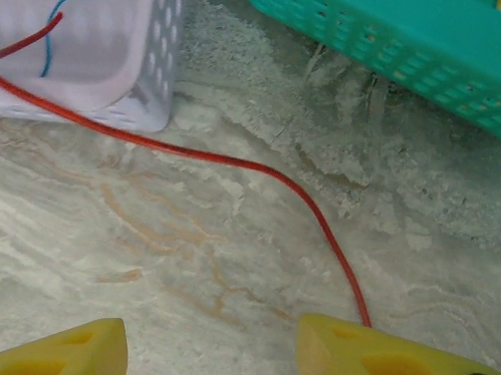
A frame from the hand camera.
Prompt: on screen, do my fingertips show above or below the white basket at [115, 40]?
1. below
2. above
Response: 1

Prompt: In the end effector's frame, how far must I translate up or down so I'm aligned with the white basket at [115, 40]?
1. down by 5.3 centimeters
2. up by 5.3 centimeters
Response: 2

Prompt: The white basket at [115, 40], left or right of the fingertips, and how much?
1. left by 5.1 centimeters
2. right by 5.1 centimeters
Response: 1

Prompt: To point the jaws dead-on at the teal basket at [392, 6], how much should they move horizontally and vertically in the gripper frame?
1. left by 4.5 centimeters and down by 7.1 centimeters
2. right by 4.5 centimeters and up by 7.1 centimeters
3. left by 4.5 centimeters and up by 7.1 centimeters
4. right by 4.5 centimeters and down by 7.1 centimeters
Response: 2

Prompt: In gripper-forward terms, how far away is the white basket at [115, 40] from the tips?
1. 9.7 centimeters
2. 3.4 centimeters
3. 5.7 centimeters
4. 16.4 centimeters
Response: 4

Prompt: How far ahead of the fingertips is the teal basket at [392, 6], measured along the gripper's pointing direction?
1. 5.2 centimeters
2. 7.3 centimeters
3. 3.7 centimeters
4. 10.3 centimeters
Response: 3

